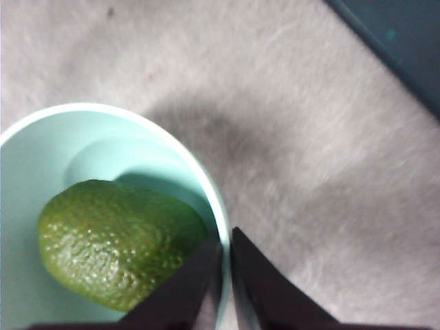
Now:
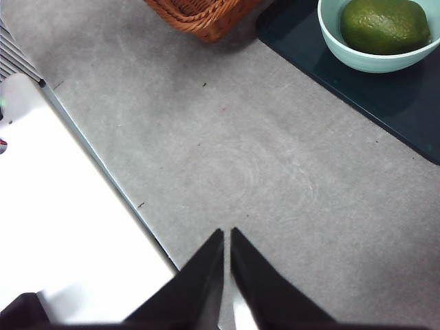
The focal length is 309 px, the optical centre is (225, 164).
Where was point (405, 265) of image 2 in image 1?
out of view
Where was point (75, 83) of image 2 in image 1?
out of view
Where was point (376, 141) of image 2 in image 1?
out of view
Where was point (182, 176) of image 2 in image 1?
hidden
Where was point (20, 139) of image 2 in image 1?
out of view
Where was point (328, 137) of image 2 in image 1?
[356, 164]
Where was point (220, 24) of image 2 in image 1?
out of view
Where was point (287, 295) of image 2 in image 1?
on the gripper
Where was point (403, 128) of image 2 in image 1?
out of view
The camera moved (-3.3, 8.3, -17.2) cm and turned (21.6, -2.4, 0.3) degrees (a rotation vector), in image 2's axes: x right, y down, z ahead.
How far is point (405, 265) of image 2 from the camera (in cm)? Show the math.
Match in image 1: out of view, so can't triangulate
Depth ≈ 26.2 cm
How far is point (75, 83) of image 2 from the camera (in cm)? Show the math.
Match in image 1: out of view, so can't triangulate
Depth ≈ 41.9 cm
